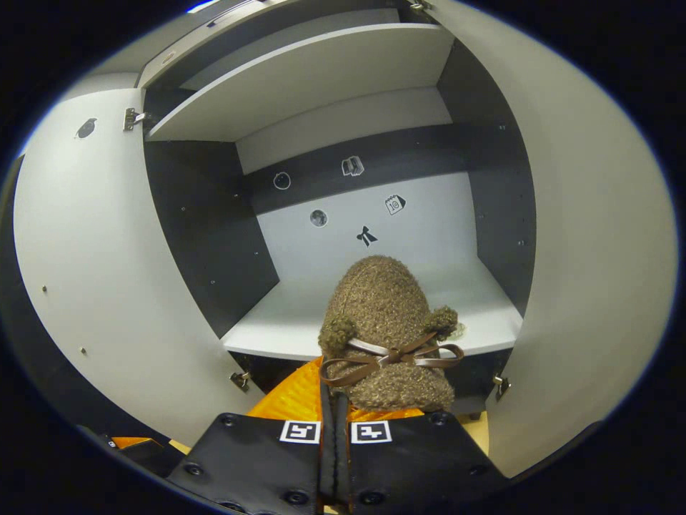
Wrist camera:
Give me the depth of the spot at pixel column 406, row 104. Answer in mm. Approximately 359mm
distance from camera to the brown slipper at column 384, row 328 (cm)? Approximately 12.2cm
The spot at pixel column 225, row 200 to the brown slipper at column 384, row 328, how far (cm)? Approximately 45.6cm
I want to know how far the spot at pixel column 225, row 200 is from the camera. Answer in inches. Approximately 17.1in
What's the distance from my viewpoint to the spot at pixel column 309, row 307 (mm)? Approximately 409mm
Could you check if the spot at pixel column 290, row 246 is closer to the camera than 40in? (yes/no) Yes
